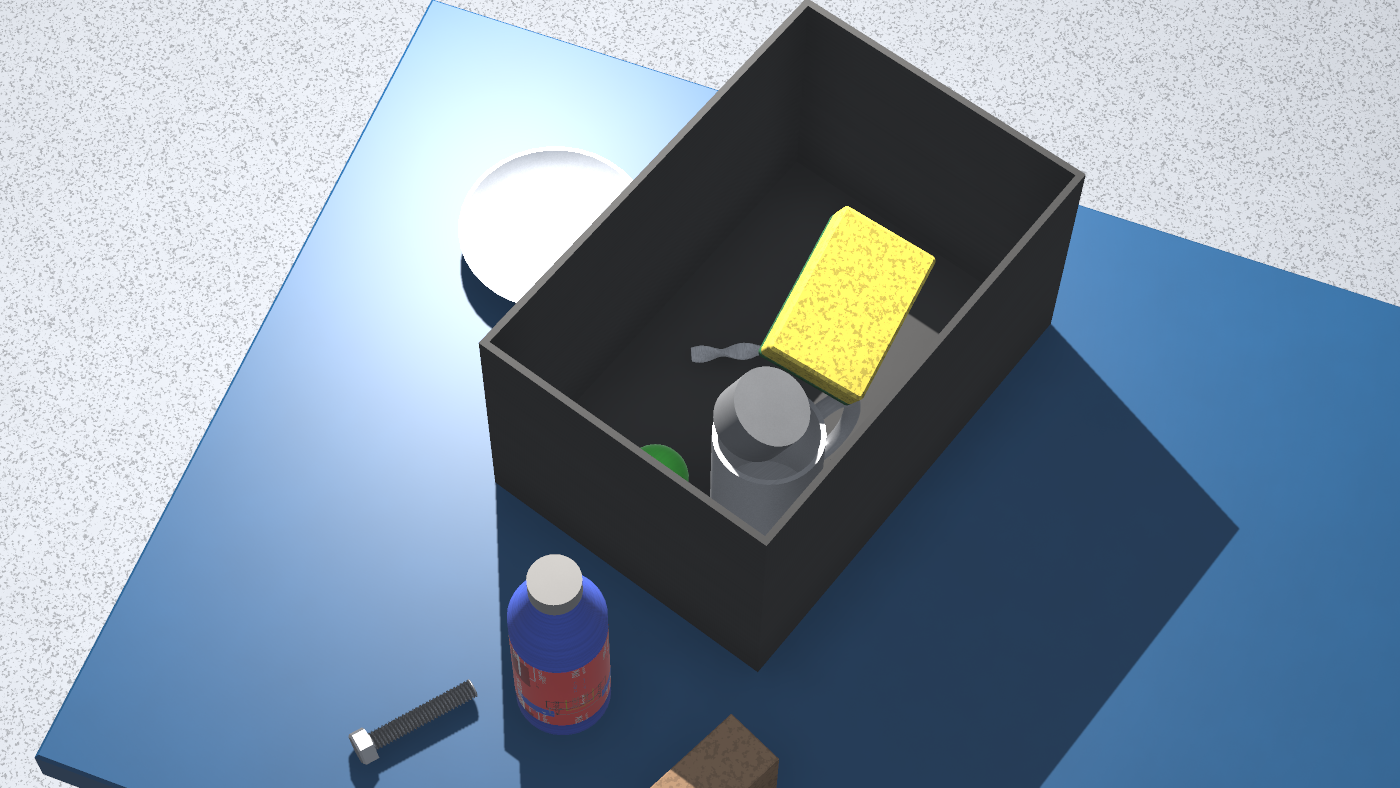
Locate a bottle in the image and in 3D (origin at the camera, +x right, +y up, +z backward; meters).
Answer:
(559, 647), at (-0.076, -0.137, -1.544)

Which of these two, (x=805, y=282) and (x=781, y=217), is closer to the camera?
(x=805, y=282)

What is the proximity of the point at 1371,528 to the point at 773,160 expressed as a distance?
431 millimetres

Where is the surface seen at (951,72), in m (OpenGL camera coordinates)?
(0.256, 0.327, -2.901)

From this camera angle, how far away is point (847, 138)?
5.794 feet

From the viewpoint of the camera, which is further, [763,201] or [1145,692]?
[763,201]

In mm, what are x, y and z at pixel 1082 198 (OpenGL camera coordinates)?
(380, 194, -2830)

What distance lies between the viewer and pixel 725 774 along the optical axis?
158.2 centimetres

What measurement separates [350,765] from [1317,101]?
62.50 inches

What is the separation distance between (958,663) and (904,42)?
4.451 feet

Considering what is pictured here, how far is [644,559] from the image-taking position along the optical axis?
164.9 centimetres

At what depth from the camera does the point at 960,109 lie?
165.7 centimetres

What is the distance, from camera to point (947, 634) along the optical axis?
5.496 ft

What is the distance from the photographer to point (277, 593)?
1.68 metres

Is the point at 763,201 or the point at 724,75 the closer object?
the point at 763,201

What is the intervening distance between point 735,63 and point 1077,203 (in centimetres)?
128.6

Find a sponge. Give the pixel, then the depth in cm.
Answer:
[847,306], 162.8 cm

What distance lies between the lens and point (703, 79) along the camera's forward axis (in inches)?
113.96

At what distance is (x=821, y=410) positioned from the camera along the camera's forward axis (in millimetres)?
1648
